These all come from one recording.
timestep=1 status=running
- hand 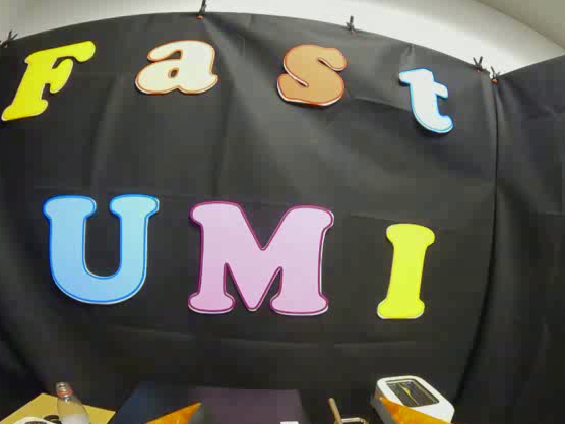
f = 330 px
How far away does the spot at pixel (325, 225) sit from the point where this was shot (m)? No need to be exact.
Around 0.86 m.
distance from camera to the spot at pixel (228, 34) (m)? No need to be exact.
Around 0.94 m.
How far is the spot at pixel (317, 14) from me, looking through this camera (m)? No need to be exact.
Around 1.04 m.
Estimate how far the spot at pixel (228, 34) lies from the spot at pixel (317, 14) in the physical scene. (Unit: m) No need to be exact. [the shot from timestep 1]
Around 0.36 m.
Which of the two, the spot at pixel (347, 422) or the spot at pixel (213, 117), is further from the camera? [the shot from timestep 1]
The spot at pixel (213, 117).
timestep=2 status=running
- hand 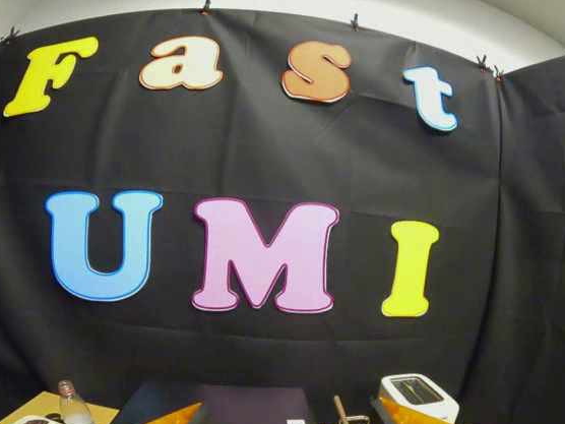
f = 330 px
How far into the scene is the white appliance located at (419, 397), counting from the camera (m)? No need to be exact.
Around 0.53 m.
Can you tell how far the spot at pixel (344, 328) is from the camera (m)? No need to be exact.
Around 0.82 m.
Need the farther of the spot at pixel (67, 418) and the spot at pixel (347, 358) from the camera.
The spot at pixel (347, 358).
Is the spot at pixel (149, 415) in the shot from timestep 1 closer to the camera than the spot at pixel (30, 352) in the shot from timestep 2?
Yes.
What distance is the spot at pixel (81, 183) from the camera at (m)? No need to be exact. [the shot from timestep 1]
Around 0.78 m.
